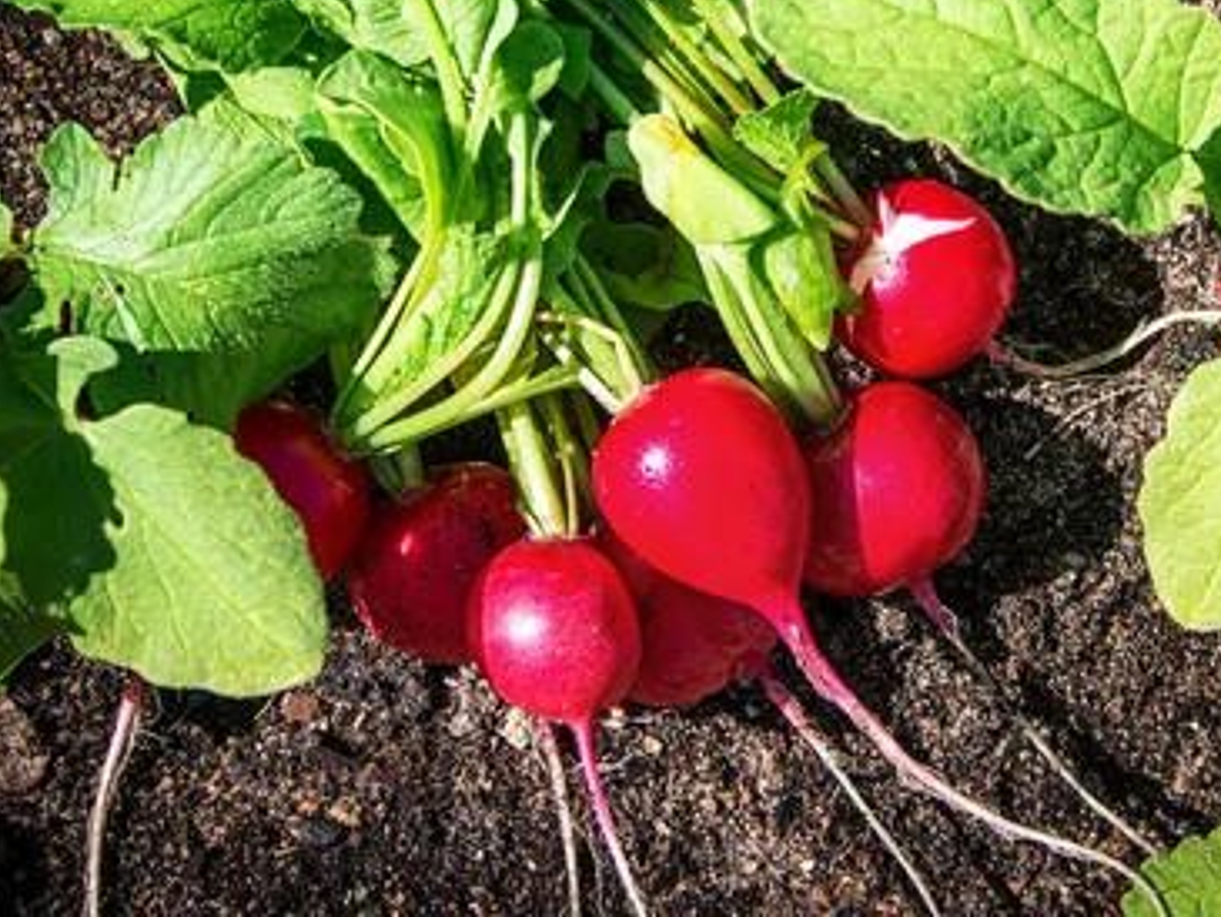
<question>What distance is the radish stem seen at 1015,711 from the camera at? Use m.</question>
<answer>0.421 meters</answer>
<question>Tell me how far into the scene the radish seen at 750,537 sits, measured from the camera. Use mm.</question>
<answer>386 millimeters</answer>
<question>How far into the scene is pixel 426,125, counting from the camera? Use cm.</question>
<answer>38.4 centimeters</answer>
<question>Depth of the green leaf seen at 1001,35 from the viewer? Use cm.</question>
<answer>37.2 centimeters</answer>
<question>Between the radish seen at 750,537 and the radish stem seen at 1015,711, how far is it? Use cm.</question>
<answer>5.5 centimeters</answer>
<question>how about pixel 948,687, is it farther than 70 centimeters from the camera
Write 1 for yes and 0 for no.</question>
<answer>0</answer>
